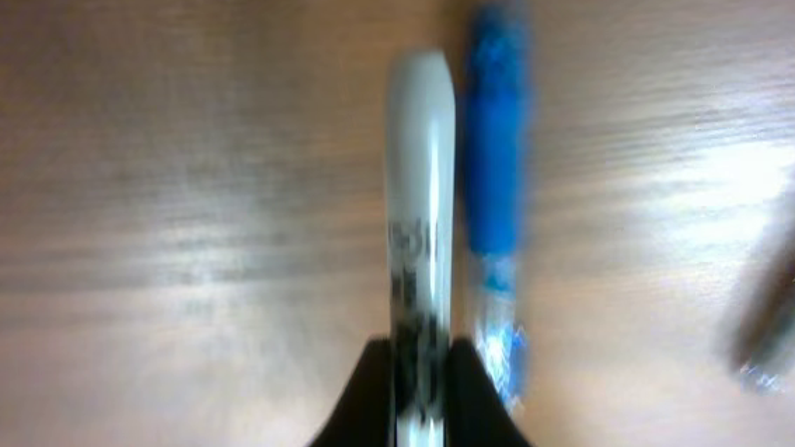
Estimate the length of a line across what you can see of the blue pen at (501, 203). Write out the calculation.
Real size: about 1.6 cm
Edge pixels: (466, 203), (524, 204)
Size in pixels = sqrt((524 - 466)^2 + (204 - 203)^2) = 58 px
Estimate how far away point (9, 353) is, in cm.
14.6
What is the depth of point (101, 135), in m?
0.109
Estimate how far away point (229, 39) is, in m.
0.099
